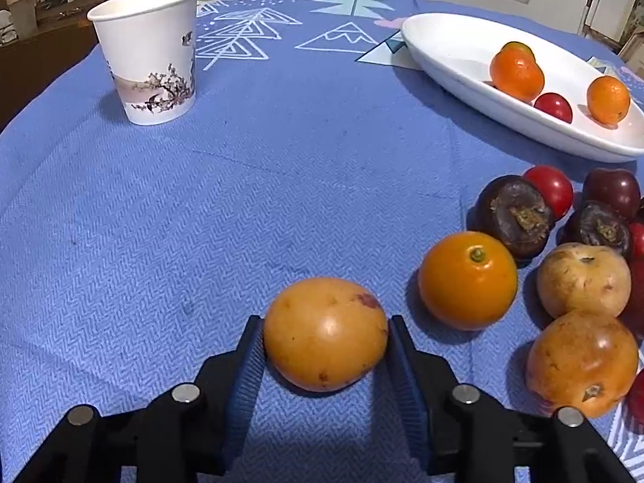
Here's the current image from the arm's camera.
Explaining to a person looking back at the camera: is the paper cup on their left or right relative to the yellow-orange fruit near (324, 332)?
right

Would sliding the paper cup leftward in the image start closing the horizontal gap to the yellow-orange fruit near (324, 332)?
no

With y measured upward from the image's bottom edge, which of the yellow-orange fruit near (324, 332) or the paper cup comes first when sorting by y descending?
the paper cup

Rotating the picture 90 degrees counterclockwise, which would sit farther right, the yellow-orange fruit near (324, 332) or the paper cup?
the yellow-orange fruit

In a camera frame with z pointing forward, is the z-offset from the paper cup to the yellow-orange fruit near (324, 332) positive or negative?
negative

